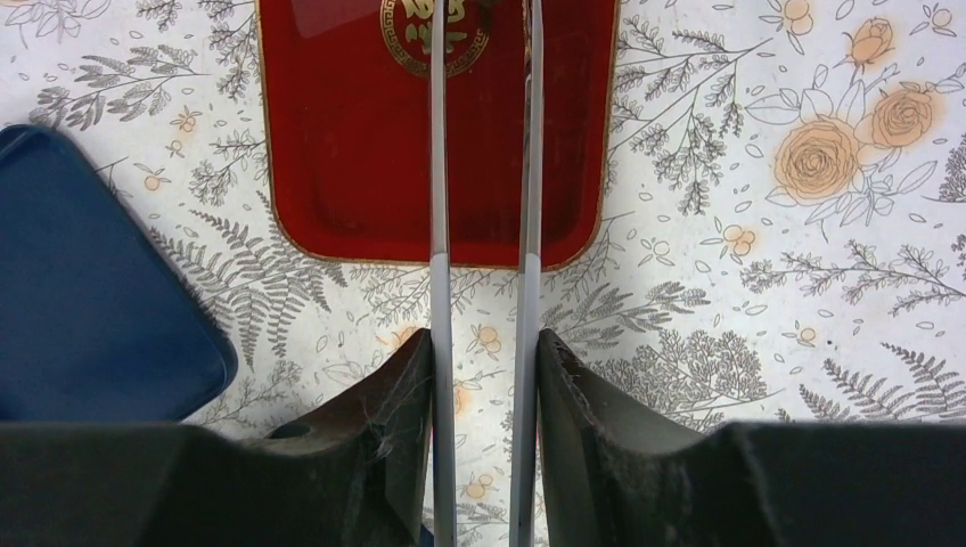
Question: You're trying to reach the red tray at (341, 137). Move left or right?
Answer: left

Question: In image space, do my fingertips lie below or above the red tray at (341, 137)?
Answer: below

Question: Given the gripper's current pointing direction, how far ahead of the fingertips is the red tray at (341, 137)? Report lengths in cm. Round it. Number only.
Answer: 14

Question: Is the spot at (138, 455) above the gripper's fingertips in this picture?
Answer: no

